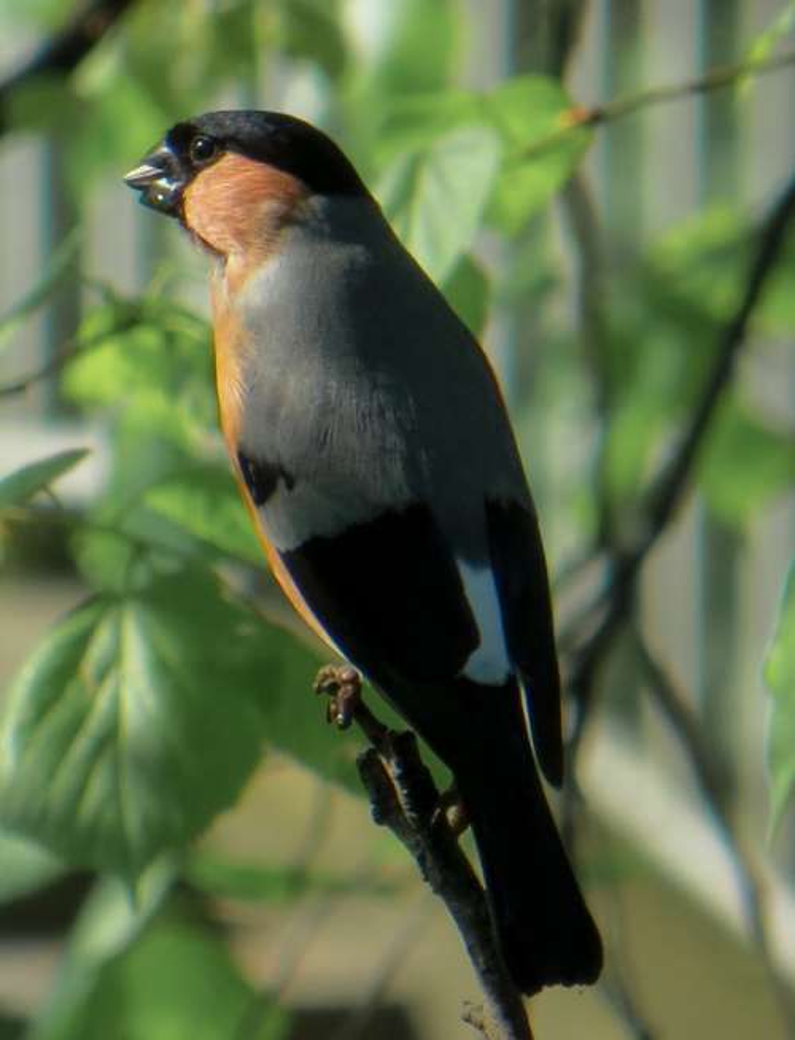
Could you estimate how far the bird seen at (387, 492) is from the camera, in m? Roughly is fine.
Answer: Roughly 0.53 m
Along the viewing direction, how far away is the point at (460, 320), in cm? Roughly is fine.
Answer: Roughly 56 cm
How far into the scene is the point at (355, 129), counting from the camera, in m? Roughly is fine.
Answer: Roughly 0.72 m
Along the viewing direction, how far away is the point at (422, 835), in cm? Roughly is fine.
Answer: Roughly 47 cm
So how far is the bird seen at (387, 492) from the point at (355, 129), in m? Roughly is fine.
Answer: Roughly 0.20 m
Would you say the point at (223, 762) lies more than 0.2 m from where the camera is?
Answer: Yes
